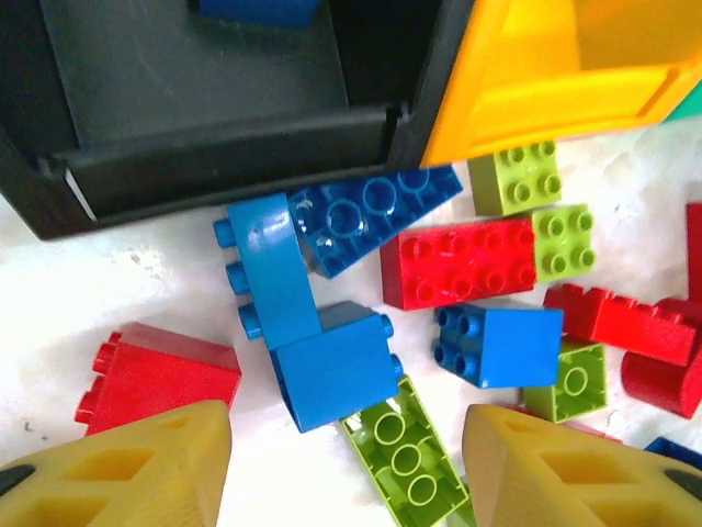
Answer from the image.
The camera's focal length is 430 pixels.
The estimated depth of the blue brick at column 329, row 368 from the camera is 14.7cm.
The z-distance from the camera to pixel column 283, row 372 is 14.3cm.
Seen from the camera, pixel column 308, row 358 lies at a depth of 14.5cm.
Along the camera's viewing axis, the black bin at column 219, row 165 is 12.3cm out.
